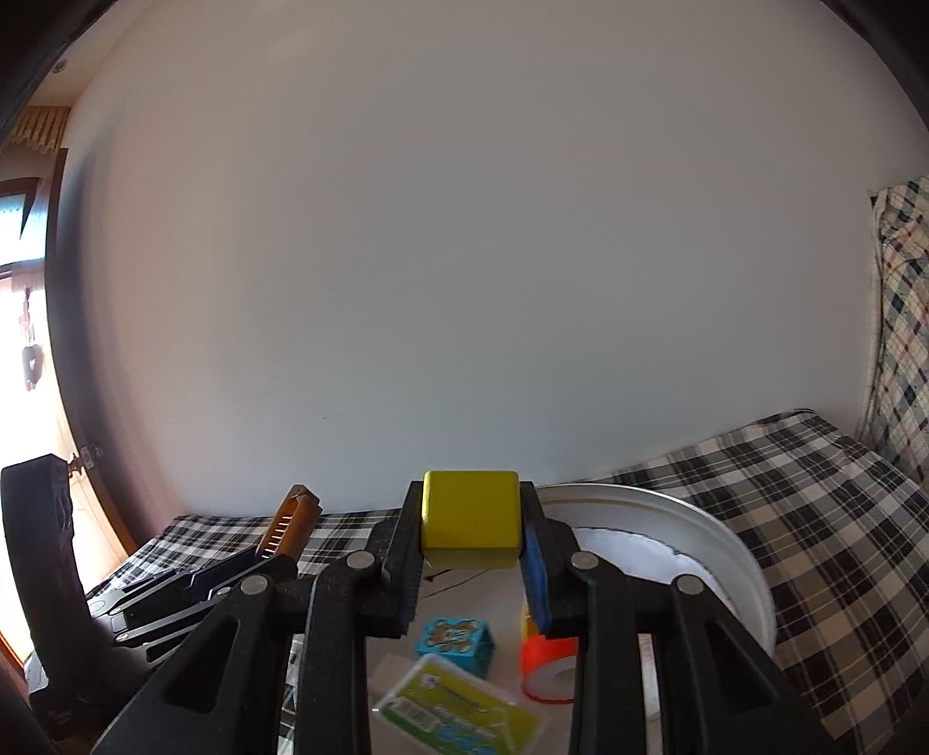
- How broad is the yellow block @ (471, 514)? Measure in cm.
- approx. 2.8 cm
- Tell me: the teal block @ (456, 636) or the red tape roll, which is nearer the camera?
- the red tape roll
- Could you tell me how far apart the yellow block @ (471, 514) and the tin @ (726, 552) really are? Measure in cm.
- approx. 17.3 cm
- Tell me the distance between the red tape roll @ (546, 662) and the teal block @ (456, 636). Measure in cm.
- approx. 7.0 cm
